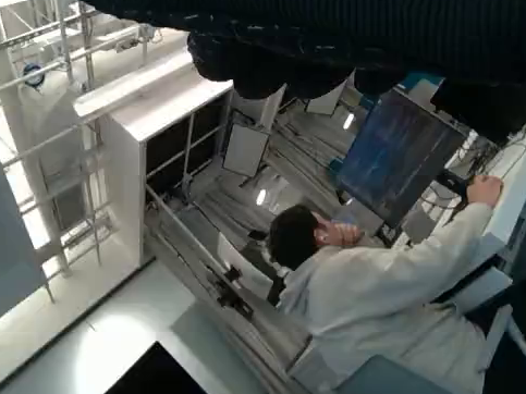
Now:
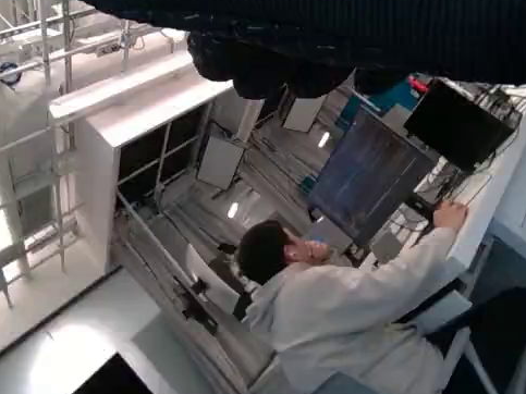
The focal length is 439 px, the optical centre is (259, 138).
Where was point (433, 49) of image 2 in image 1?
on the gripper
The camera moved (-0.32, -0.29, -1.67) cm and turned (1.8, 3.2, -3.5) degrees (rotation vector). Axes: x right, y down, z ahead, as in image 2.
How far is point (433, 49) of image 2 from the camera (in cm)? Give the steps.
Match in image 1: it moves with the camera, so can't triangulate
Estimated depth ≈ 5.7 cm
